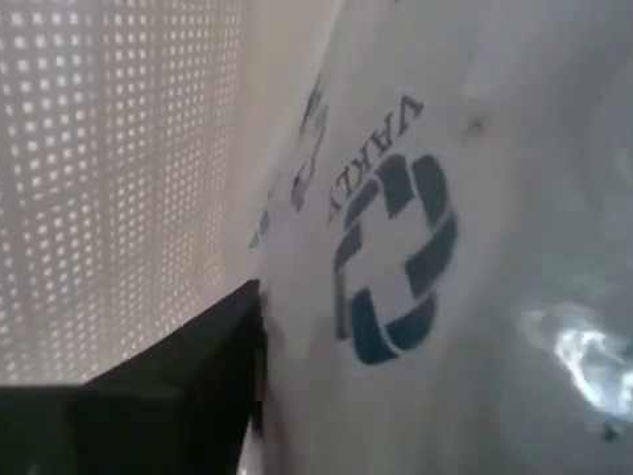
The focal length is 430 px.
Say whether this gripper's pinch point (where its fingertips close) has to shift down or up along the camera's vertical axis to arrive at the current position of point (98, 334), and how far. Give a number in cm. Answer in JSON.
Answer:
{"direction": "down", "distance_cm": 3.8}

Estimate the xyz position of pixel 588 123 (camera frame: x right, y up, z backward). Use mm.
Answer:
(42, 18, -65)

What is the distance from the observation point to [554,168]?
6.5cm

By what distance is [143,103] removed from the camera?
0.564 feet

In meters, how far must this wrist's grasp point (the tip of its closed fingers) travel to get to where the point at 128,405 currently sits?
0.07

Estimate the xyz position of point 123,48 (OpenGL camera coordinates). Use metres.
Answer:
(-0.076, 0.074, -0.164)

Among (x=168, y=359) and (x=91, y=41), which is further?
(x=91, y=41)

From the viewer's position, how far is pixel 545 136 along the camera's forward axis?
67mm

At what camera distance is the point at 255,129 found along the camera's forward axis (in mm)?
163

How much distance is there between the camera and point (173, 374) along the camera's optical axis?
6.1cm

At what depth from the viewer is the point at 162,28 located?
0.16 m

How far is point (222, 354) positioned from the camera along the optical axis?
0.237 feet

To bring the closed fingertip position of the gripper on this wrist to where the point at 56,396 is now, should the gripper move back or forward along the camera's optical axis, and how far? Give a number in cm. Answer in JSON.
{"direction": "back", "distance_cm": 7.6}

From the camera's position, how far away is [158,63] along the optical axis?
0.16 metres

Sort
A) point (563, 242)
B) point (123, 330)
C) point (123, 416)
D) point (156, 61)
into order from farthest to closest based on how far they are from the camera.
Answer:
point (123, 330) → point (156, 61) → point (563, 242) → point (123, 416)

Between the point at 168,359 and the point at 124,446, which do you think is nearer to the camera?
the point at 124,446

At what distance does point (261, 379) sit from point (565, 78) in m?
0.08

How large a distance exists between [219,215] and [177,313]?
65mm

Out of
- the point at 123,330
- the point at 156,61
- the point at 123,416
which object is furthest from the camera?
the point at 123,330

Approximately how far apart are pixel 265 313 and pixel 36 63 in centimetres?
16.4

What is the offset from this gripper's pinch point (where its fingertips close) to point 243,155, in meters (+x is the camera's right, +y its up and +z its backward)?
(-0.038, 0.051, -0.060)

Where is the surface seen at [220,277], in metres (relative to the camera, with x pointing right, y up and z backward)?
(-0.045, -0.019, -0.198)

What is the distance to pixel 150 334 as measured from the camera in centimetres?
23.0

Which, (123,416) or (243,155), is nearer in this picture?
(123,416)

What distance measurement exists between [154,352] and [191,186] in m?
0.12
